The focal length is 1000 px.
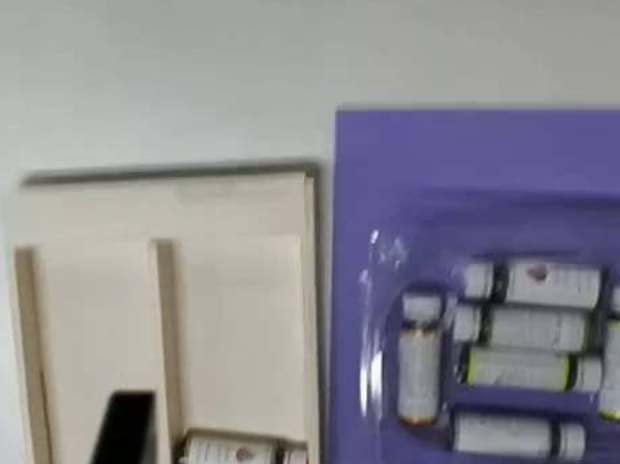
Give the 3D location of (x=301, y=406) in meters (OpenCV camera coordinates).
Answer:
(-0.005, 0.108, 0.613)

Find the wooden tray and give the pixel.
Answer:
(164,208)

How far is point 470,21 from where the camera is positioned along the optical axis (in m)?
0.59

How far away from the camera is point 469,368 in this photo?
577 mm

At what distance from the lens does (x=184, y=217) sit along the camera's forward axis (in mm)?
579

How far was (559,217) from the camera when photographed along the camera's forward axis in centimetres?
59.5

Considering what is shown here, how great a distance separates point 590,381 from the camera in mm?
574

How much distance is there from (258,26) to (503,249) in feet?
0.64

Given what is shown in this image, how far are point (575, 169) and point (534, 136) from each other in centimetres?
3.0

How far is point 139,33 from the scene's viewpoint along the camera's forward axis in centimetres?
59.8

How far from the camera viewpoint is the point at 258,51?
59.6 centimetres

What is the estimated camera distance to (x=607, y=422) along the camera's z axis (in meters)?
0.60

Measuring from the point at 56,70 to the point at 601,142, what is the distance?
0.32 metres

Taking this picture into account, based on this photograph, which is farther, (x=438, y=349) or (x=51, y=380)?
(x=51, y=380)

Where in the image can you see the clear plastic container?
(369, 374)

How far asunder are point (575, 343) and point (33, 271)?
0.32m

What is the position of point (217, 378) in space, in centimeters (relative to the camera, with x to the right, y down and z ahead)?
(-5.8, 9.2, 61.4)
